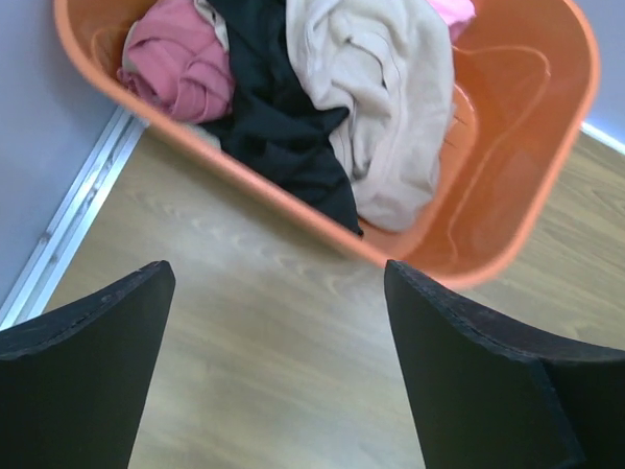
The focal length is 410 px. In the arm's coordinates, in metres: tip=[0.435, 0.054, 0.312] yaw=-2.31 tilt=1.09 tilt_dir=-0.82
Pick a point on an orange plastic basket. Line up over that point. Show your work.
Orange plastic basket: at (526, 59)
Where the gripper would land: (246, 291)
Offset right in the image ≈ 0.252 m
Offset up in the image ≈ 0.212 m
Image right, in the arm's axes = (cos(yaw), sin(yaw)) = (cos(-2.31), sin(-2.31)) = (-0.674, -0.739)
Image up, in the arm's axes = (-sin(yaw), cos(yaw)) = (0.739, -0.674)
Move = offset right × image right + offset up × image up = 0.252 × (-0.674, -0.739) + 0.212 × (0.739, -0.674) = (-0.013, -0.329) m
Target = tip + move = (0.435, 0.054) + (-0.013, -0.329) = (0.422, -0.275) m
Distance to move = √((-0.013)² + (-0.329)²) = 0.329 m
Lined up before the move (within 0.02 m)? 0.329 ≥ 0.02, so no
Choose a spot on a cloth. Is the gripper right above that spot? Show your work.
Cloth: at (373, 55)
Where the gripper would land: (246, 291)
Offset right in the image ≈ 0.096 m
Offset up in the image ≈ 0.190 m
Image right, in the arm's axes = (cos(yaw), sin(yaw)) = (cos(-2.31), sin(-2.31)) = (-0.674, -0.739)
Image up, in the arm's axes = (-sin(yaw), cos(yaw)) = (0.739, -0.674)
Move = offset right × image right + offset up × image up = 0.096 × (-0.674, -0.739) + 0.190 × (0.739, -0.674) = (0.076, -0.199) m
Target = tip + move = (0.435, 0.054) + (0.076, -0.199) = (0.511, -0.145) m
Distance to move = √(0.076² + (-0.199)²) = 0.213 m
Lined up (within 0.02 m)? 0.213 ≥ 0.02, so no
